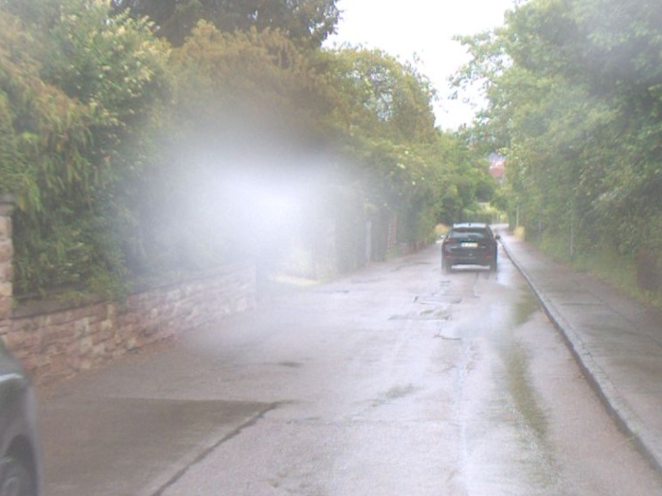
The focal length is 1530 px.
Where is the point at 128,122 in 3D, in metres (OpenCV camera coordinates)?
(-2.01, -1.20, 15.44)

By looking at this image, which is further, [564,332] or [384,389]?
[564,332]

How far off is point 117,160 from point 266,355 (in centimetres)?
335

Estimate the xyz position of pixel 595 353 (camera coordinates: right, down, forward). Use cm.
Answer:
(297, 113, 1706)

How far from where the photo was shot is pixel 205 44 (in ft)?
74.4

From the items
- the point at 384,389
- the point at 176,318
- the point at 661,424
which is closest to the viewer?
the point at 661,424

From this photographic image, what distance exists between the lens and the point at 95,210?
15.8 m

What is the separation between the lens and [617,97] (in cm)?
1796

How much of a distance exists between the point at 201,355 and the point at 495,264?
3009 centimetres

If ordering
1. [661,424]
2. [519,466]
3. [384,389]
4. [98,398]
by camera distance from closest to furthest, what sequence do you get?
[519,466] < [661,424] < [98,398] < [384,389]

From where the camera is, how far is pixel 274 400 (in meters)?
14.0

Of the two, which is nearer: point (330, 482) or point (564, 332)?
point (330, 482)

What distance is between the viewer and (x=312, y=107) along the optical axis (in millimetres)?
27293

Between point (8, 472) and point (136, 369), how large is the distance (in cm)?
1069

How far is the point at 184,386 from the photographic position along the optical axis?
14981 mm

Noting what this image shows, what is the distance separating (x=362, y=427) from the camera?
40.2 feet

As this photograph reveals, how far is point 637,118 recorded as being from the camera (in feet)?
58.7

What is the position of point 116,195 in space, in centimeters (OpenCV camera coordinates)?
(-225, -54, 1641)

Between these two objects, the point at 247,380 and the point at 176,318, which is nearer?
the point at 247,380

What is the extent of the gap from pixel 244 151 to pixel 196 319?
2700 millimetres

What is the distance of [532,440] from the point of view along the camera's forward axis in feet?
36.8

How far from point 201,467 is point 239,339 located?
10.2 m

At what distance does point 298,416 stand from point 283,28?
13981 millimetres
